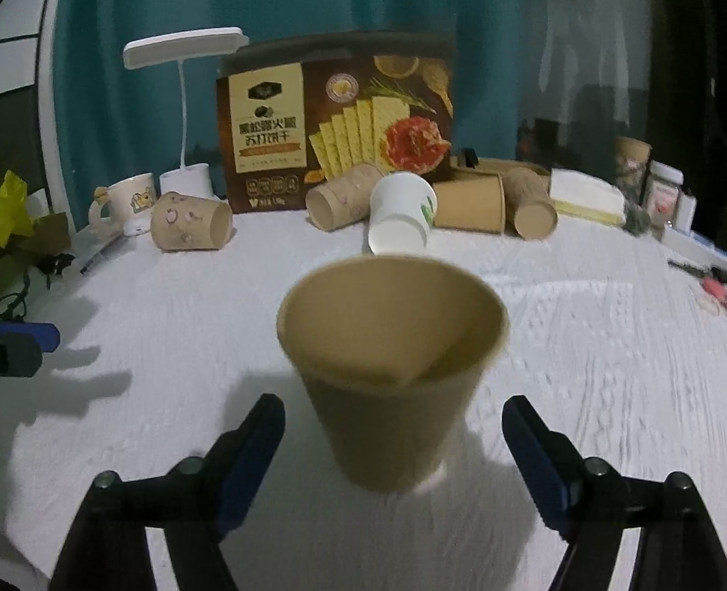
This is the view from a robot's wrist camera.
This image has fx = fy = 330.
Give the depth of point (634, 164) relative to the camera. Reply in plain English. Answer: Depth: 40.0cm.
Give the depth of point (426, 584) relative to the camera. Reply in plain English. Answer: Depth: 8.9cm.
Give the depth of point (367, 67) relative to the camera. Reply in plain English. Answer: Depth: 35.4cm.
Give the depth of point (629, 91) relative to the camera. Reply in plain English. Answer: Depth: 70.9cm.
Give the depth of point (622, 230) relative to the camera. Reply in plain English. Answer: Depth: 38.1cm.
